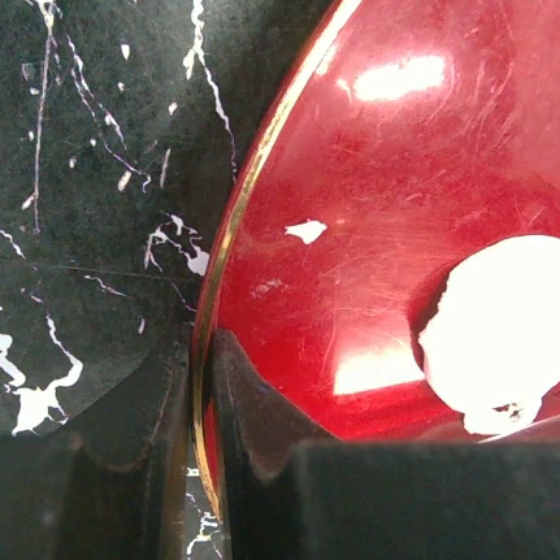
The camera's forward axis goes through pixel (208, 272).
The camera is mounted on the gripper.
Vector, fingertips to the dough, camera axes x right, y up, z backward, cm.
(8.9, -0.2, -1.3)
